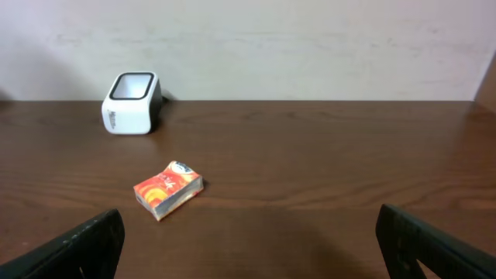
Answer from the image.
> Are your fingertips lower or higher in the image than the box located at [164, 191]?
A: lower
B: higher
A
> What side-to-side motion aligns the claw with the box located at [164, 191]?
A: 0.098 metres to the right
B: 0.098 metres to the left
B
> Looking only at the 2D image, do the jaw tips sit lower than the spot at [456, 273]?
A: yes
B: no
B
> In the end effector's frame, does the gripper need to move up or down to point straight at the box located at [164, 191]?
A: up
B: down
B
